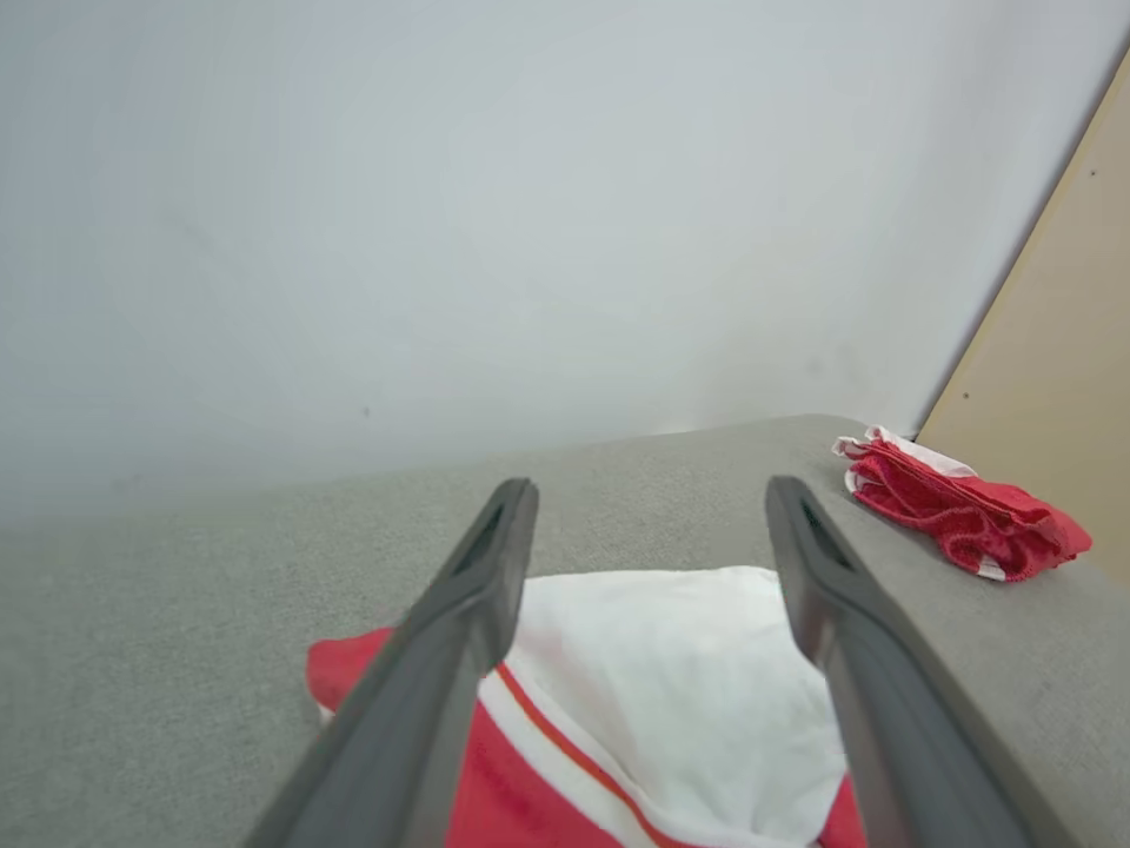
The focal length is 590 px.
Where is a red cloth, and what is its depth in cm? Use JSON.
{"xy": [990, 522], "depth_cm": 41.9}
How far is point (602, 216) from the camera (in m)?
0.600
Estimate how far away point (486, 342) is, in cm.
60.1
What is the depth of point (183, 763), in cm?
19.8
